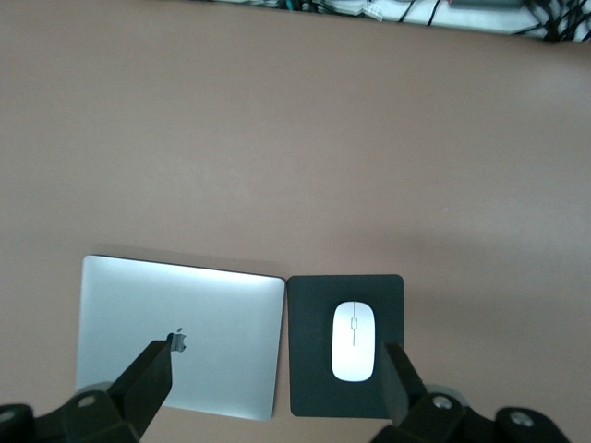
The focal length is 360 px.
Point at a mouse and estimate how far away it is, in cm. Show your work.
Position in the image: (354, 322)
Opposite edges: (352, 381), (355, 302)
Size in the image = √((355 − 352)² + (381 − 302)²) = 79 px
Physical size ≈ 11.2 cm
Depth = focal length × physical size ÷ size in the image = 360 × 11.2 ÷ 79 = 51.0 cm
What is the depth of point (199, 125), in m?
0.519
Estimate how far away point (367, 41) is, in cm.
49.6
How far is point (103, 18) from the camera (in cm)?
52.5
